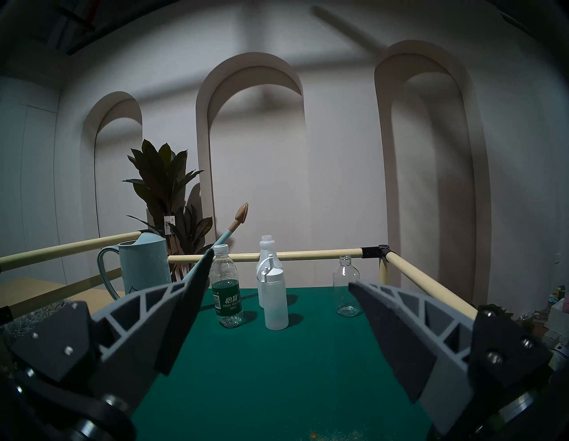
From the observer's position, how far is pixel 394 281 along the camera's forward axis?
1.59m

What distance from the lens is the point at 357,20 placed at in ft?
4.39

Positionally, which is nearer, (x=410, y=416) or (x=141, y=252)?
(x=410, y=416)

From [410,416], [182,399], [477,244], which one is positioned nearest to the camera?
[410,416]

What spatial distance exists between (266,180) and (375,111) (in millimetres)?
914

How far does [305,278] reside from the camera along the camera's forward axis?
165.3 cm

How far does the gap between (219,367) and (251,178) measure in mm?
1486

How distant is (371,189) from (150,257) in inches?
52.48

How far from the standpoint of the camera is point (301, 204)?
1.66 m

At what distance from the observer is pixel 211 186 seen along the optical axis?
174.3 cm

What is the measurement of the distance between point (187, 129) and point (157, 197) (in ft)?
1.84

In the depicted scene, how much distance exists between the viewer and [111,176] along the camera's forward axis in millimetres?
1869

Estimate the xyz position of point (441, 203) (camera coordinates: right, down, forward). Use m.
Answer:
(1.213, -0.128, 1.525)

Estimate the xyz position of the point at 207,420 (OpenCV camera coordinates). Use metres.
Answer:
(-0.095, 0.258, 0.234)

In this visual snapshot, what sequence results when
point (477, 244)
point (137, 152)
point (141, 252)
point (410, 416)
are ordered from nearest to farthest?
point (410, 416) → point (141, 252) → point (137, 152) → point (477, 244)

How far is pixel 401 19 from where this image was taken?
129.1 cm

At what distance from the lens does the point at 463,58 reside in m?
1.24

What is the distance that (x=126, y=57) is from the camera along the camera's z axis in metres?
1.59

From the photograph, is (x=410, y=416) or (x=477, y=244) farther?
(x=477, y=244)

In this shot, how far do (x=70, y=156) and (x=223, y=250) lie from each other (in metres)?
2.36

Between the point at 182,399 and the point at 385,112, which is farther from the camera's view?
the point at 385,112

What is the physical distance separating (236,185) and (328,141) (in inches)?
30.95

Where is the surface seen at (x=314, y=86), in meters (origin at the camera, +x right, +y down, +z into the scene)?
(0.227, -0.919, 1.417)
